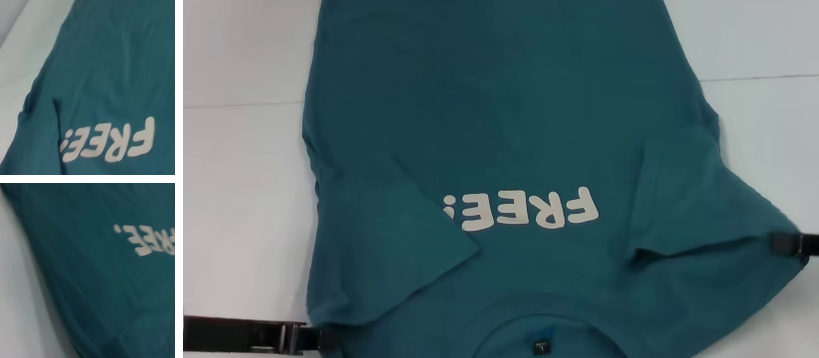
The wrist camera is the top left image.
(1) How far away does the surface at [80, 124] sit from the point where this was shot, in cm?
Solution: 49.6 centimetres
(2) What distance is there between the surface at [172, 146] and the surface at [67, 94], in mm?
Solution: 270 millimetres
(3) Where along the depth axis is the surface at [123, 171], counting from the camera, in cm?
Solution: 37.3 centimetres
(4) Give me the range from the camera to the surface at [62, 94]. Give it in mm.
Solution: 593 millimetres
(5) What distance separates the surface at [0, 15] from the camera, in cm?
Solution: 110.4 centimetres
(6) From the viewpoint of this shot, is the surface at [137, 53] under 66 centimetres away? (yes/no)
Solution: Yes
